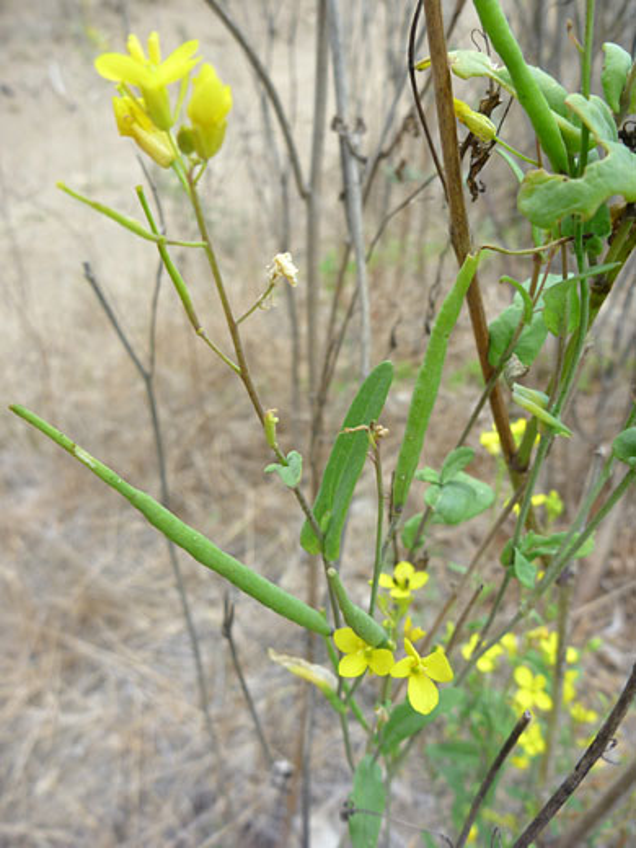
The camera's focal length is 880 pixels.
is the point at (540, 214) behind the green seed pod seen at (357, 615) depth-wise
Answer: No.
is the point at (436, 496) behind the green flower stem seen at (240, 344) depth-wise
Answer: Yes.
is the yellow flower cluster seen at (155, 100) behind the thin green stem seen at (377, 527) depth-wise
Answer: No.
Looking at this photo, what's the depth of the long slender seed pod seen at (189, 537), in meters? No need to be exact. Leave out the unit.
Answer: 0.14
the point at (150, 141) further than 0.3 m from cam
Answer: No.
What's the distance to the point at (610, 183) from the camera position, in meters? No need to be exact. Leave out the unit.
Answer: 0.12
